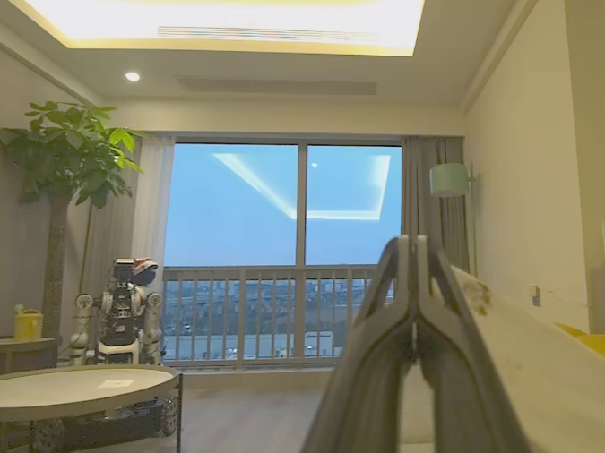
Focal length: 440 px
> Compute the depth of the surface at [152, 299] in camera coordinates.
2733 millimetres
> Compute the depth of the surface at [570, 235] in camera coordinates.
1614 millimetres
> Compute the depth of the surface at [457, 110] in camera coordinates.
3544 millimetres
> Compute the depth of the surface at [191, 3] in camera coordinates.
2921 millimetres
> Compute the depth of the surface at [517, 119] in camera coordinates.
2245 millimetres
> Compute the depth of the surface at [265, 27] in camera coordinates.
3031 millimetres
